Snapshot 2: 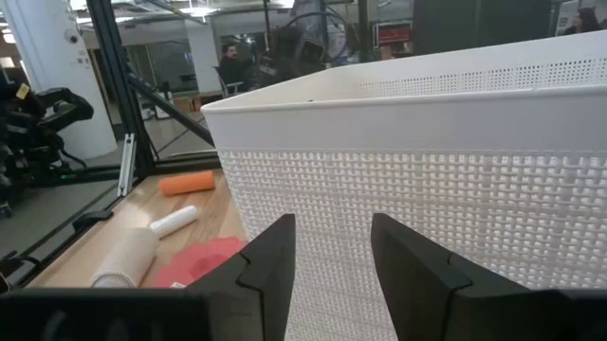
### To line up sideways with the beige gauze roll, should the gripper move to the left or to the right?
left

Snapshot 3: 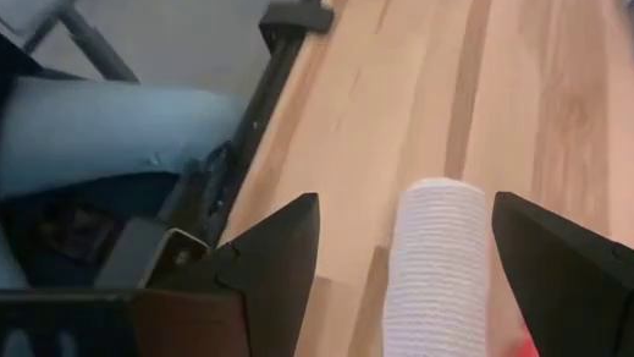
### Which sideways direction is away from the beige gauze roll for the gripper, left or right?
left

